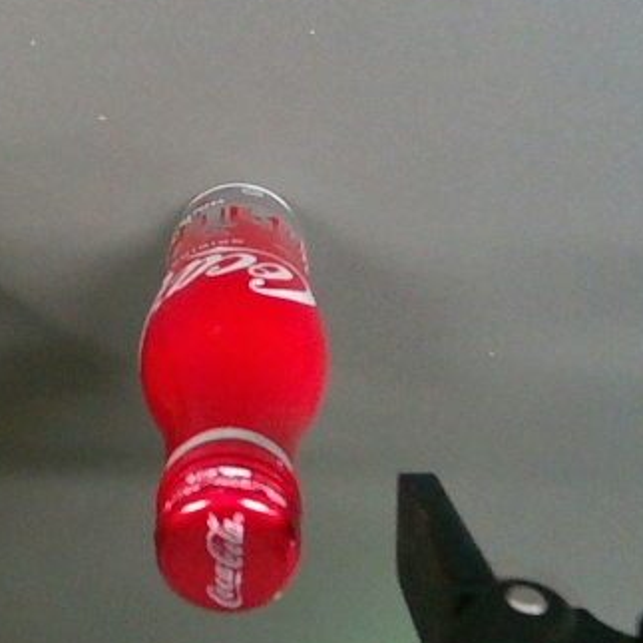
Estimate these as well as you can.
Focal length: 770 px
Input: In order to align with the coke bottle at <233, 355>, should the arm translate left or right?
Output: right
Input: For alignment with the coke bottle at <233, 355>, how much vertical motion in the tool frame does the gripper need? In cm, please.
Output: 1.9 up
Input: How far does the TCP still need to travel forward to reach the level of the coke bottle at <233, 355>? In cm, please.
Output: 2.9
